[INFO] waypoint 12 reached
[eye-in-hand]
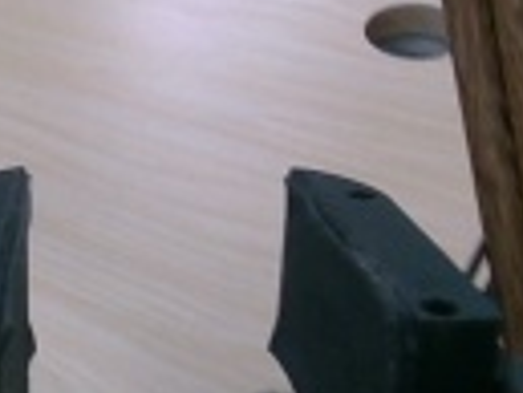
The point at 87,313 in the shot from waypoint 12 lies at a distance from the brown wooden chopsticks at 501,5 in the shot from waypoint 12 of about 20.9 cm.
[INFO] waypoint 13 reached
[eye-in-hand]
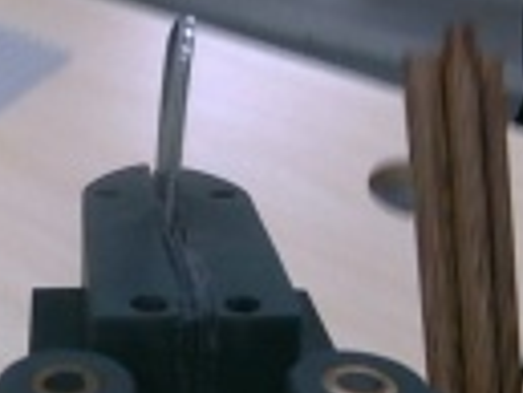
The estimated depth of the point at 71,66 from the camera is 59.4 cm.
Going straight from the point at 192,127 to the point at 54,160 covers 8.9 cm.
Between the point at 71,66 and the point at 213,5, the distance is 147.7 cm.
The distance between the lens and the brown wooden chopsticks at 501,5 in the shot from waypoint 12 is 18.8 cm.
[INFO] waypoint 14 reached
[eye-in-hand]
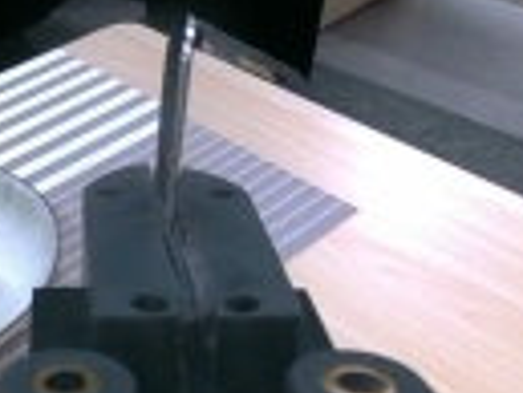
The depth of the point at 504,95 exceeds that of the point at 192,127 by 135.2 cm.
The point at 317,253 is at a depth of 52.3 cm.
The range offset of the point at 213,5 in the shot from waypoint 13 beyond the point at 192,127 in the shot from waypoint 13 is 148.1 cm.
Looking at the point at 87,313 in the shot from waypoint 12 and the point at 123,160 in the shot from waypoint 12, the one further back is the point at 123,160 in the shot from waypoint 12.
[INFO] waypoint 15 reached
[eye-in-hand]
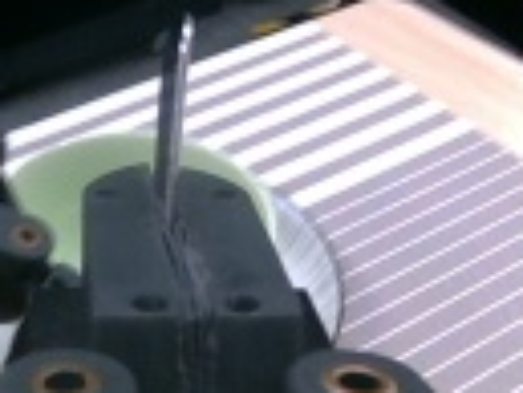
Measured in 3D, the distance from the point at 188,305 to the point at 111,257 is 1.2 cm.
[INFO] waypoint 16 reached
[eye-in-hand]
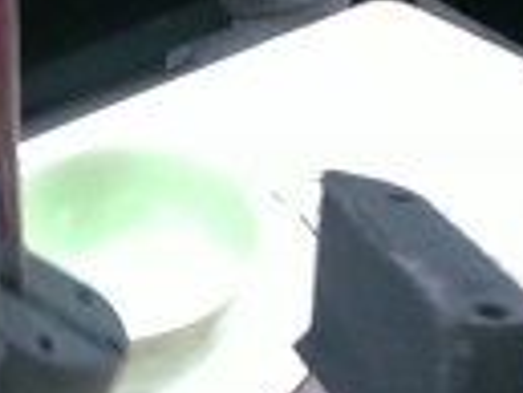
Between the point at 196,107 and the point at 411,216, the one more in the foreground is the point at 411,216.
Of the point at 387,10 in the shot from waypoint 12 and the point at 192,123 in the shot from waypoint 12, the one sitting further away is the point at 387,10 in the shot from waypoint 12.
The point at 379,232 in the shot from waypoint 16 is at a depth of 9.1 cm.
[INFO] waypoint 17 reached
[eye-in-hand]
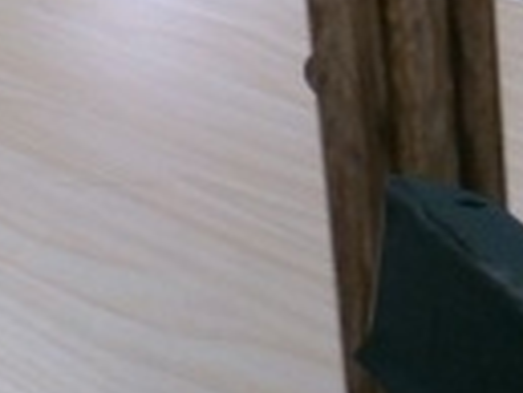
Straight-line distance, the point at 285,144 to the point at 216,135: 2.8 cm.
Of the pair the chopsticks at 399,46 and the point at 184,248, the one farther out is the point at 184,248.
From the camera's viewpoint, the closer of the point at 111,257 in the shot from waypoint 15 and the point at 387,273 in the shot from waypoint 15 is the point at 111,257 in the shot from waypoint 15.
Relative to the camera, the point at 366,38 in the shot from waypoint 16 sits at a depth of 62.1 cm.
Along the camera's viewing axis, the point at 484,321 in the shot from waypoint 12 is 8.0 cm out.
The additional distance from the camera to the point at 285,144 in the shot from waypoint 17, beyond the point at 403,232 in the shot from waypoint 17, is 27.6 cm.
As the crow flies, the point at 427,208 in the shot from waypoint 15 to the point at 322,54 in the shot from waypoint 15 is 15.8 cm.
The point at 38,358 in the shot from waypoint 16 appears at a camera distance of 13.3 cm.
